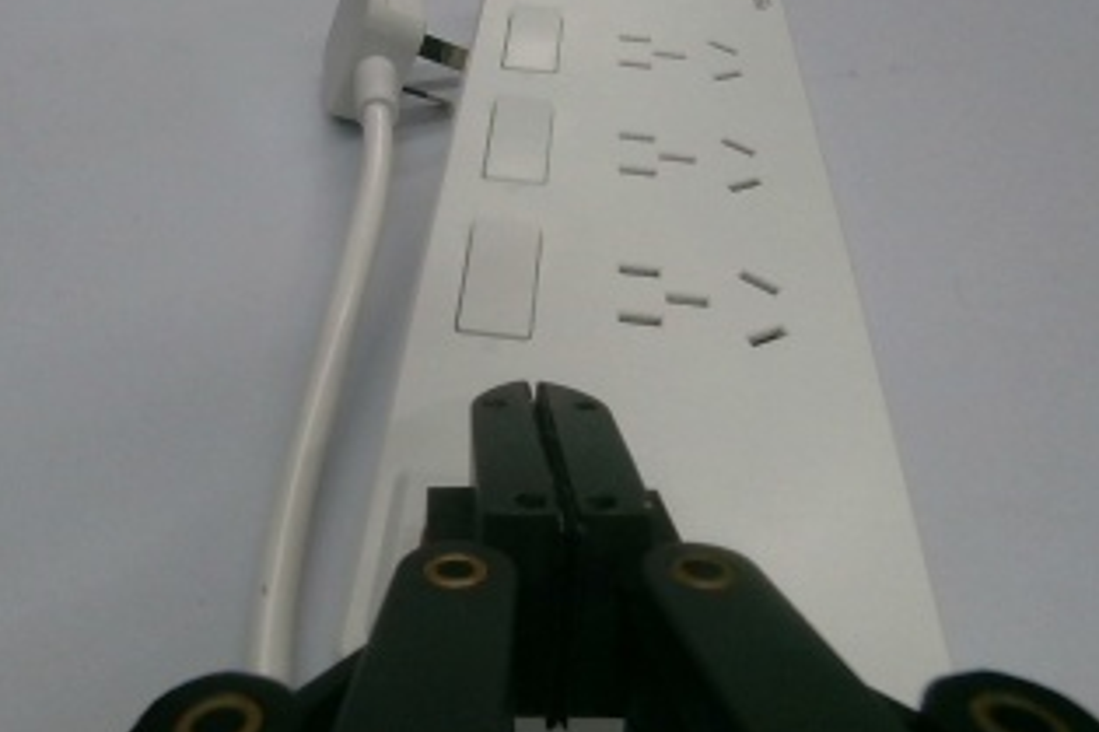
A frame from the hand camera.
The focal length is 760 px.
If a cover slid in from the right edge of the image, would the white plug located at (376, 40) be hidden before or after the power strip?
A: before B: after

B: after

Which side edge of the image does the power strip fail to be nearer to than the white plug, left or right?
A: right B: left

B: left

